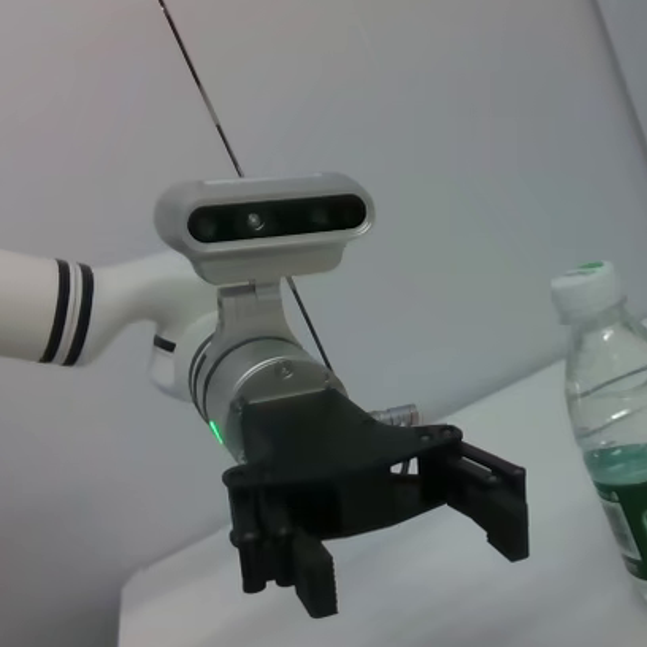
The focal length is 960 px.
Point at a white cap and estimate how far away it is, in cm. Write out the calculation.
Location: (590, 289)
Opposite edges: (554, 304), (617, 276)
Span in the image = sqrt((617 - 554)^2 + (304 - 276)^2) = 69 px
True span ≈ 3.1 cm
Depth = focal length * true span / span in the image = 960 * 3.1 / 69 = 43.1 cm
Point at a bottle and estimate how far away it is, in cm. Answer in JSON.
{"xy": [631, 405], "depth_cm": 43.4}
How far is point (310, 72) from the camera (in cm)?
81.8
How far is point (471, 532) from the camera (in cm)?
65.2
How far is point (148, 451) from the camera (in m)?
0.818
